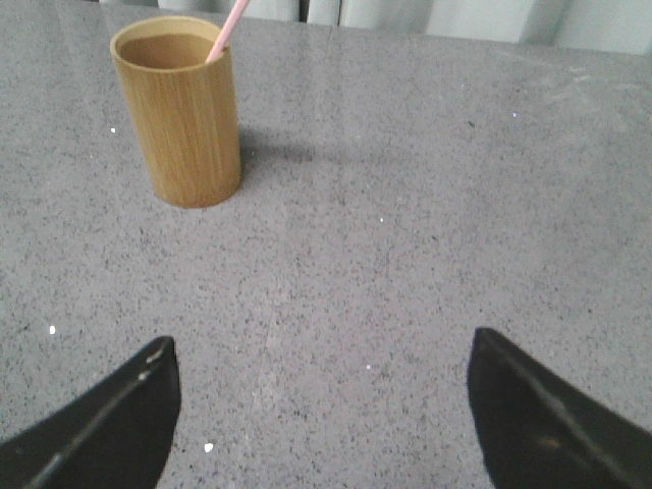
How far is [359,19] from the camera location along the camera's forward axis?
664 millimetres

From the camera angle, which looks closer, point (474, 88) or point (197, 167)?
point (197, 167)

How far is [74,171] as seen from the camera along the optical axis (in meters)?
0.454

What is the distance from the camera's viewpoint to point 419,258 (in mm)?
408

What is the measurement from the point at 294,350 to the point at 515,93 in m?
0.415

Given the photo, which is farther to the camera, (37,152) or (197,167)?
(37,152)

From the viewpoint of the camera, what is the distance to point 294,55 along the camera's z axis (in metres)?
0.611

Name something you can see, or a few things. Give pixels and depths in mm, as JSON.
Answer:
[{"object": "holder", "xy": [180, 111], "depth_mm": 355}]

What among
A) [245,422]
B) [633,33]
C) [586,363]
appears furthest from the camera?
[633,33]

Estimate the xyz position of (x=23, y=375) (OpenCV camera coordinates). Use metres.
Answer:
(-0.191, 0.091, 0.324)

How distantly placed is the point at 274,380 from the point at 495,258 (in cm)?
20.6

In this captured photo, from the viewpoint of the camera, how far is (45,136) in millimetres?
485

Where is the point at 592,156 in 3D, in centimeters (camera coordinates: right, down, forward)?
(27.2, -7.7, 51.0)

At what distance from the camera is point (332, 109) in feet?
1.777

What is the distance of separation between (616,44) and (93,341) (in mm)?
717

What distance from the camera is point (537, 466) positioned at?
0.085 meters

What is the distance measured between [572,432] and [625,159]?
0.522m

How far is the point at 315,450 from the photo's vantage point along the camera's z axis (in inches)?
11.87
